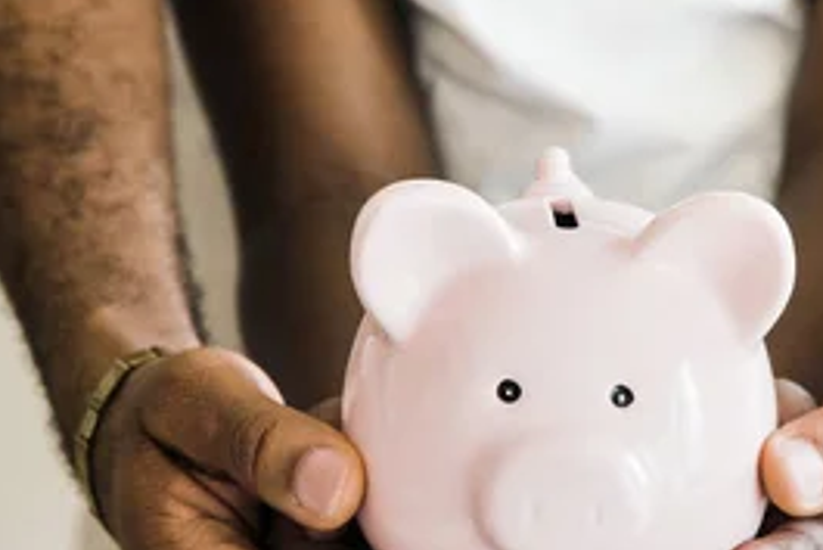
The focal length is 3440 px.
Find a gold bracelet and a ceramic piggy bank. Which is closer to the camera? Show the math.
Gold bracelet: pixel (97, 421), depth: about 103.2 cm
Ceramic piggy bank: pixel (560, 399), depth: about 87.5 cm
Compare the depths: 87.5 < 103.2
Answer: ceramic piggy bank
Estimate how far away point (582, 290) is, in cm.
88.7
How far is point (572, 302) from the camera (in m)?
0.885
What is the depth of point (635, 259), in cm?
89.3
